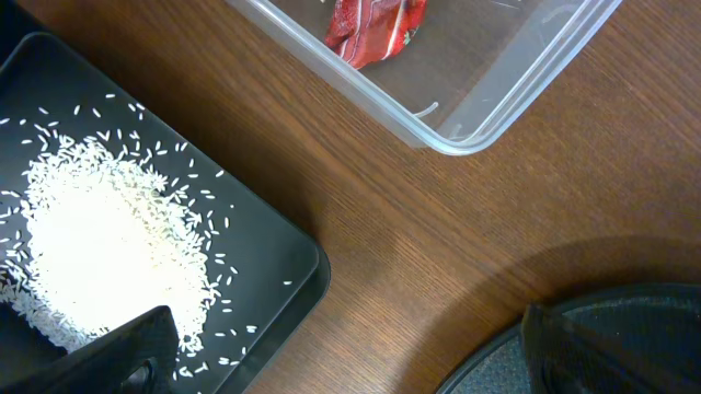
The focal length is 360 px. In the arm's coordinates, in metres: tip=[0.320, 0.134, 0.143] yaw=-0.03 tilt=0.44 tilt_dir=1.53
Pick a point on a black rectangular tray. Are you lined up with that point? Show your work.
Black rectangular tray: at (49, 80)
Going straight down, the gripper lands at: (349, 242)
Gap right in the image ≈ -0.202 m
Gap up in the image ≈ 0.108 m
Image right, in the arm's axes = (cos(yaw), sin(yaw)) = (cos(-0.03), sin(-0.03)) = (1.000, -0.030)
Image up, in the arm's axes = (-sin(yaw), cos(yaw)) = (0.030, 1.000)
Move = gap right * image right + gap up * image up = -0.202 * (1.000, -0.030) + 0.108 * (0.030, 1.000) = (-0.199, 0.114) m
Goal = tip + move = (0.320, 0.134) + (-0.199, 0.114) = (0.121, 0.248) m
Length of the move = sqrt((-0.199)^2 + 0.114^2) = 0.229 m
Lined up (within 0.02 m)? 0.229 >= 0.02, so no
